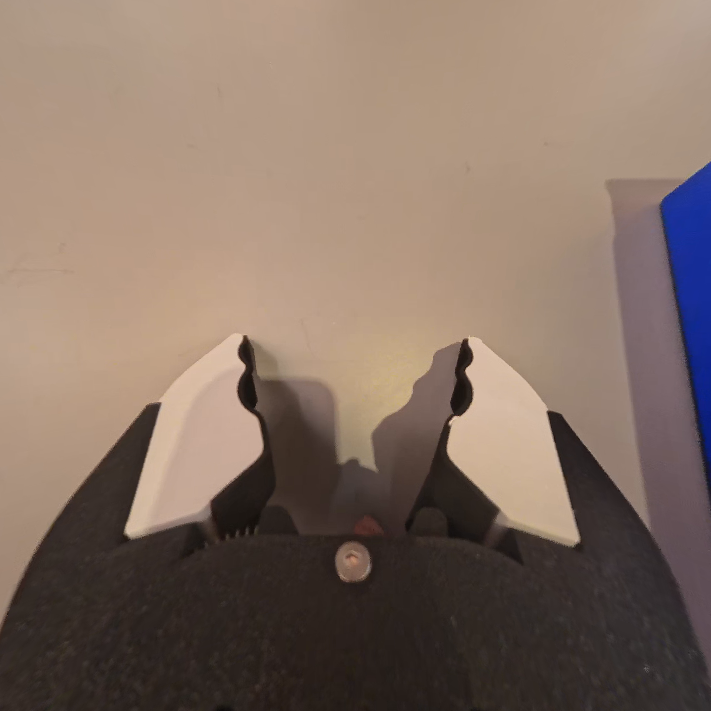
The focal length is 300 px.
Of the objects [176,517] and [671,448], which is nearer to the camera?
[176,517]

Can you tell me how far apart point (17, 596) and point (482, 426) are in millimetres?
96

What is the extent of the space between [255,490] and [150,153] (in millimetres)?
184

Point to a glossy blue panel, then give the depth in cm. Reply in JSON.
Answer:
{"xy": [688, 288], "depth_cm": 14.2}

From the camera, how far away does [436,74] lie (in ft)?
0.55

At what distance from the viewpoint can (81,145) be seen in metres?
0.16

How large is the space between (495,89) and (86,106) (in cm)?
22.4

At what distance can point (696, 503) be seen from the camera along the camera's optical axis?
13.3 cm

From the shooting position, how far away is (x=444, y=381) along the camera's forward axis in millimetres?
141

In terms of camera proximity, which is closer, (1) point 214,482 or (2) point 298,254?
(1) point 214,482

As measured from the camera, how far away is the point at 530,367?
142mm

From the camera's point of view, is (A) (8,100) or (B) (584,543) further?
(A) (8,100)

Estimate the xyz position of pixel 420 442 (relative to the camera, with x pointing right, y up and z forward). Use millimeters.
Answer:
(29, -40, 136)

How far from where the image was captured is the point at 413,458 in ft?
0.44

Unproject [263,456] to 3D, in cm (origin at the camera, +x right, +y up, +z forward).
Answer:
(-2.2, -2.4, 7.1)

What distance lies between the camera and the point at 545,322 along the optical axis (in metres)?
0.15

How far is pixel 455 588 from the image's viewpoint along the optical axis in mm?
46

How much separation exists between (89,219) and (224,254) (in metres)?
0.07
